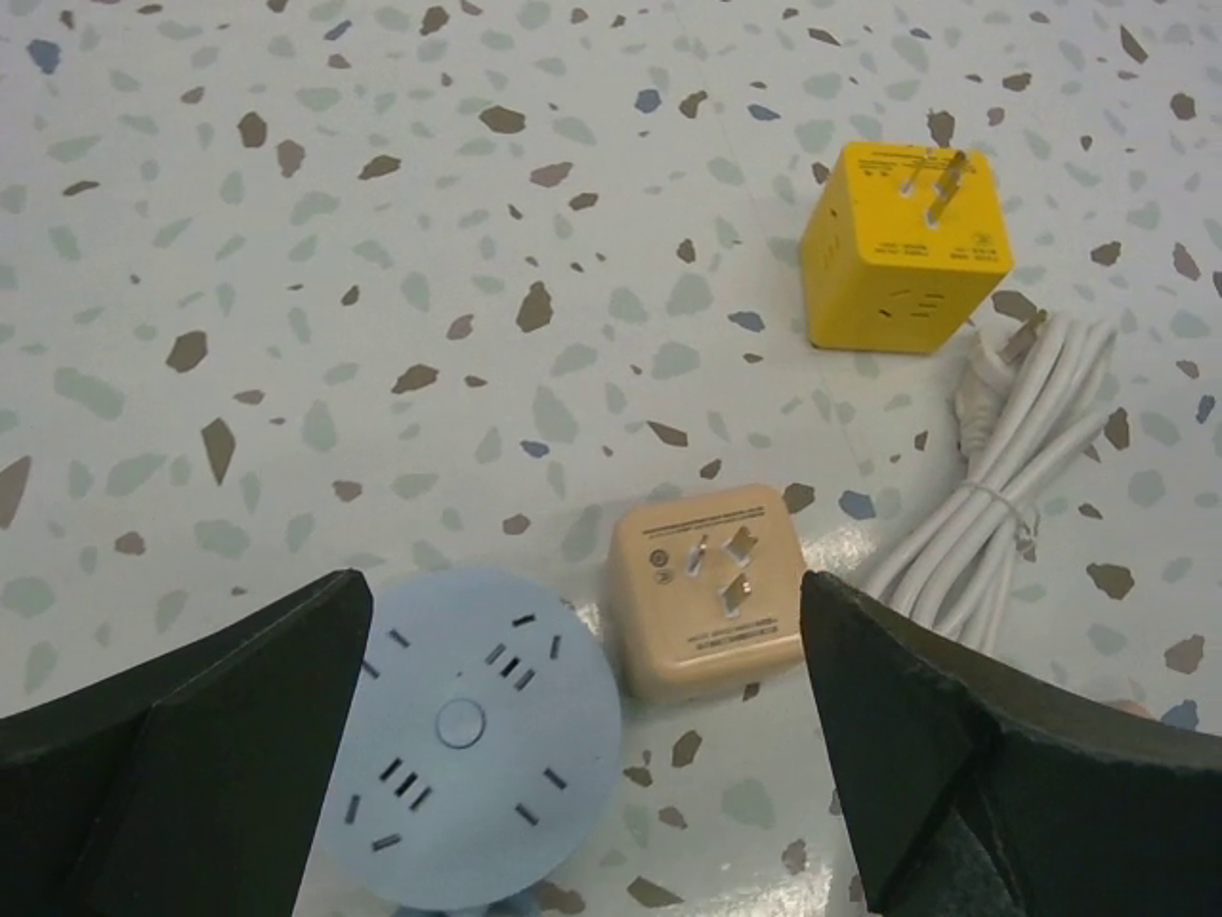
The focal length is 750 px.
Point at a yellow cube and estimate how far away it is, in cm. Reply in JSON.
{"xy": [898, 276], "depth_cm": 27.2}
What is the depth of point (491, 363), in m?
0.307
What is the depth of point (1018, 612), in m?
0.292
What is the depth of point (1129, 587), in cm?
29.9
